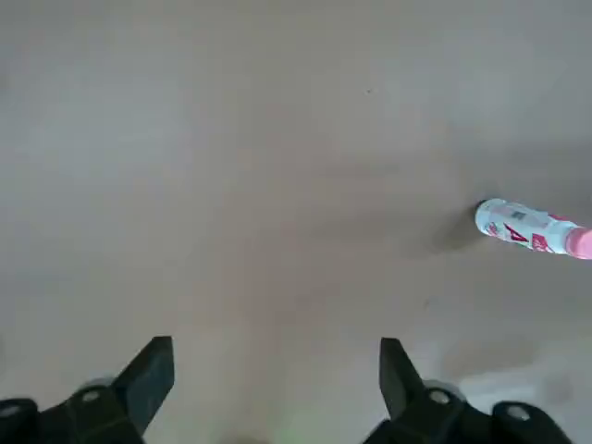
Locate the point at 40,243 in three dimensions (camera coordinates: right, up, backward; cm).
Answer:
(-40.8, -2.6, -56.4)

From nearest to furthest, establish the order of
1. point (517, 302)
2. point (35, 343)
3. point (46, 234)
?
point (46, 234) → point (35, 343) → point (517, 302)

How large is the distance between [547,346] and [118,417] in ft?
2.881

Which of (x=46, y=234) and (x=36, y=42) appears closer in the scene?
(x=36, y=42)

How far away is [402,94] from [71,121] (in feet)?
1.688

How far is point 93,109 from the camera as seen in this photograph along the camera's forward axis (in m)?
0.531

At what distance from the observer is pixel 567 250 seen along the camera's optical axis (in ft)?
1.559

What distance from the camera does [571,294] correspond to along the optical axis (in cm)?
71.1

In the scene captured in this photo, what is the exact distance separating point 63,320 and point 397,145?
0.632 m

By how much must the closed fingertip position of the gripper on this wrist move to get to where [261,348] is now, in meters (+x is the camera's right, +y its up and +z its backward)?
(-0.058, -0.170, -0.497)

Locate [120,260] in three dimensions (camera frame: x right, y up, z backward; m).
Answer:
(-0.290, -0.055, -0.586)

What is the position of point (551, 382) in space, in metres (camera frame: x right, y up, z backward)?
(0.540, -0.330, -0.755)

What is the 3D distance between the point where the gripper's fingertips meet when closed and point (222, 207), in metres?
0.454

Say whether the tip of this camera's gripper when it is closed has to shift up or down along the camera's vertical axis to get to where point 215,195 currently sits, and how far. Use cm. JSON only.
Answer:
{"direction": "up", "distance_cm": 10.2}

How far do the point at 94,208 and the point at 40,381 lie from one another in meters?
0.326

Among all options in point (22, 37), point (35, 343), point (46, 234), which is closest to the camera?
point (22, 37)

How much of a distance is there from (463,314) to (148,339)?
0.587 meters

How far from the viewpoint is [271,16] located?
1.748 ft

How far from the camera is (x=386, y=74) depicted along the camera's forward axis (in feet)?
1.877

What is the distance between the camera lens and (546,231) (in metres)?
0.499

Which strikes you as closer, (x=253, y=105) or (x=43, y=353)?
(x=253, y=105)

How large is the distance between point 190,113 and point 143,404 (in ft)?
1.655

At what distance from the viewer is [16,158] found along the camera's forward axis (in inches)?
20.98

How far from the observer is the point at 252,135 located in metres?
0.568

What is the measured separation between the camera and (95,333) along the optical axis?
608mm

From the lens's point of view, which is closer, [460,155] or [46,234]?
[46,234]

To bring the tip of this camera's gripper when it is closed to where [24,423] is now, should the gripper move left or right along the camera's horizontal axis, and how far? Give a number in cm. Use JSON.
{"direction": "left", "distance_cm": 6.1}
